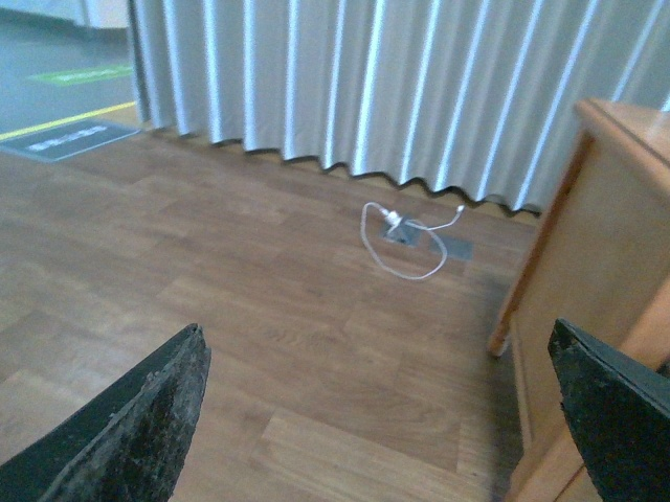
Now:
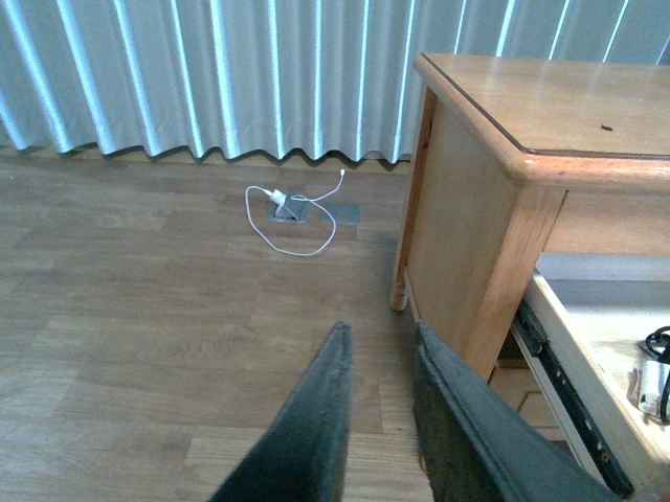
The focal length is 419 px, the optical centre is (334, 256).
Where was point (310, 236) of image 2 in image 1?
[416, 262]
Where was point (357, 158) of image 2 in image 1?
[478, 198]
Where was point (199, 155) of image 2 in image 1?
[326, 166]
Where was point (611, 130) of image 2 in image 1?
out of view
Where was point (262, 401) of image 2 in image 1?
[342, 402]
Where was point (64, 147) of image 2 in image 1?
[215, 139]
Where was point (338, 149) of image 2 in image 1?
[460, 185]
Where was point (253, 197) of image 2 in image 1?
[369, 213]
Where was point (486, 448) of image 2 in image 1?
on the gripper
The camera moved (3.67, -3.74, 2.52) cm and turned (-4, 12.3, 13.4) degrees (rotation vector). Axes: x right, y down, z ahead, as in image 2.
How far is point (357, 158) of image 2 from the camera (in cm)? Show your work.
In image 1: (478, 198)
Lens distortion: small
Without the rotation = (478, 198) rotated by (4, -12.3, -13.4) degrees = (365, 151)
Disparity in x = 365 - 357 = 8 px, too small to triangulate
Estimated depth ≈ 169.9 cm
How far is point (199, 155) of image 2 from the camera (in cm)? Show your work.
In image 1: (326, 166)
Lens distortion: small
Without the rotation = (326, 166) rotated by (4, -12.3, -13.4) degrees = (208, 147)
Disparity in x = 208 - 199 = 9 px, too small to triangulate
Estimated depth ≈ 167.2 cm
